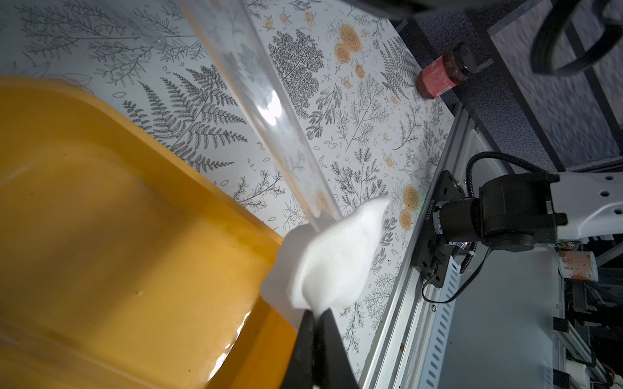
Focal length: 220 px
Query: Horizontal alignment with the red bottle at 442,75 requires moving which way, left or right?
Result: right
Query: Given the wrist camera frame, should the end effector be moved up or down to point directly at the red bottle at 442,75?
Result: up
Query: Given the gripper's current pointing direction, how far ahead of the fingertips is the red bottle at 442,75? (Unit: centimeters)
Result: approx. 37.7 cm
